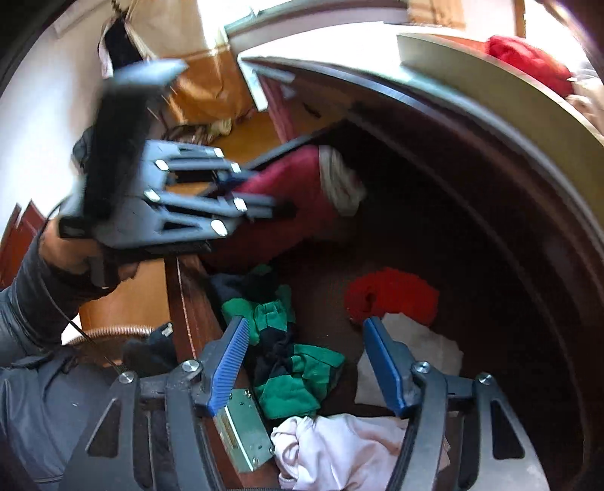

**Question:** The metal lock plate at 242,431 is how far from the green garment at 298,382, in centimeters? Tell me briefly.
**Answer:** They're about 5.4 cm apart.

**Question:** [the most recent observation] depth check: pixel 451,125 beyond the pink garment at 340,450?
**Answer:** No.

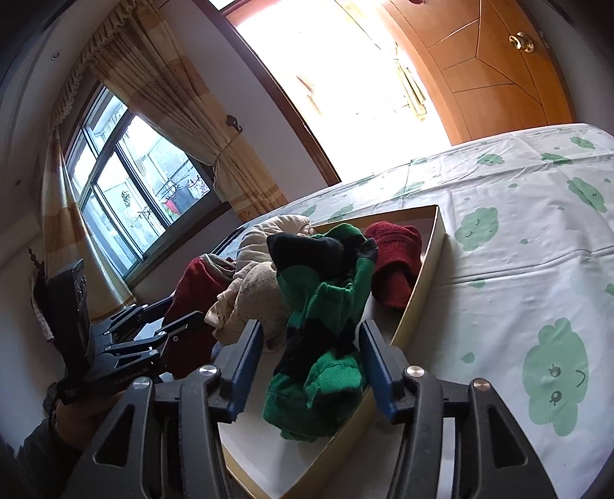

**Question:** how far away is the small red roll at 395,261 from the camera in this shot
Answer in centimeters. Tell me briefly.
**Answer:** About 16.1 cm.

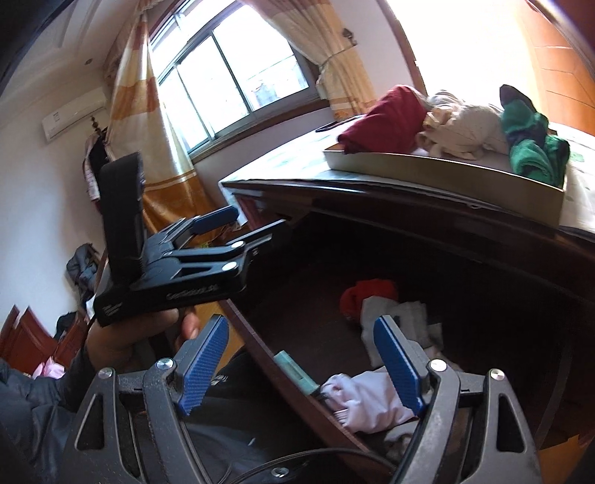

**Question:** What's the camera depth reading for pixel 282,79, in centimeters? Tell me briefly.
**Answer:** It's roughly 121.2 cm from the lens.

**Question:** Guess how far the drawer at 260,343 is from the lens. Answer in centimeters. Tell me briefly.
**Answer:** About 20.6 cm from the camera.

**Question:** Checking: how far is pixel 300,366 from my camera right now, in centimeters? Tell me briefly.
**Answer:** Approximately 25.8 cm.

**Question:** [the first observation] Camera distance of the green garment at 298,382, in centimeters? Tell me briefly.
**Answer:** About 14.4 cm.

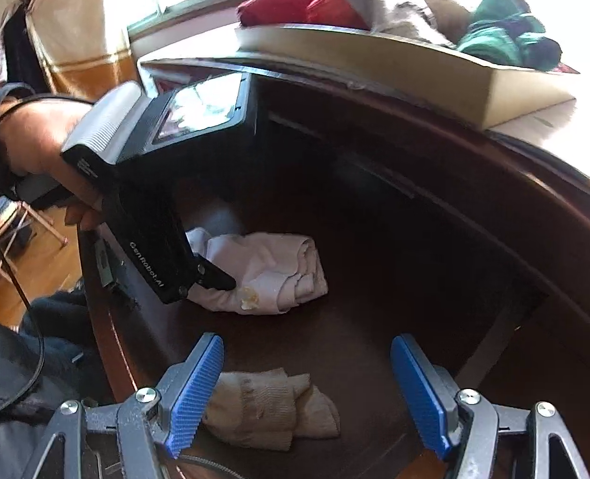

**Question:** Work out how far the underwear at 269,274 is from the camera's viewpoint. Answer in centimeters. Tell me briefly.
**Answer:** Close to 19.0 cm.

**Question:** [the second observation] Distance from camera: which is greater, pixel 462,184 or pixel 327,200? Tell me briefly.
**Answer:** That's pixel 327,200.

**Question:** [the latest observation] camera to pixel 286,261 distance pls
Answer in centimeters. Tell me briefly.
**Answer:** 19.6 cm from the camera.

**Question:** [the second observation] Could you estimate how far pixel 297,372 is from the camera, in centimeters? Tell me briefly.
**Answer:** Depth: 11.4 cm.

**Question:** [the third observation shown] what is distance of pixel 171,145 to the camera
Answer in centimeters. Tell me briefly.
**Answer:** The depth is 153.7 cm.

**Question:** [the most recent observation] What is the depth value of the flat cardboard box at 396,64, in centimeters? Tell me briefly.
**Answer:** That's 12.1 cm.

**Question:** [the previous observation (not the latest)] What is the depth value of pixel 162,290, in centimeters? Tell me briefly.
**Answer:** About 11.9 cm.

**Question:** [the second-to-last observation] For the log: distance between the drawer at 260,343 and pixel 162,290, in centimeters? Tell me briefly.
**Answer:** The distance is about 11.6 cm.

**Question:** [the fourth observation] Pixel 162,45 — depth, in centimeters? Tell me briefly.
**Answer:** Roughly 140.1 cm from the viewpoint.

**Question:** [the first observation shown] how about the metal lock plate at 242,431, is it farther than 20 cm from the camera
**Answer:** No.

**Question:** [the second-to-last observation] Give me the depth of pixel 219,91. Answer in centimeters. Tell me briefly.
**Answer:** Looks like 142.0 cm.

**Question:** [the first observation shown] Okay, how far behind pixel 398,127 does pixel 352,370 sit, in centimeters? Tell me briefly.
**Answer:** Approximately 3.2 cm.

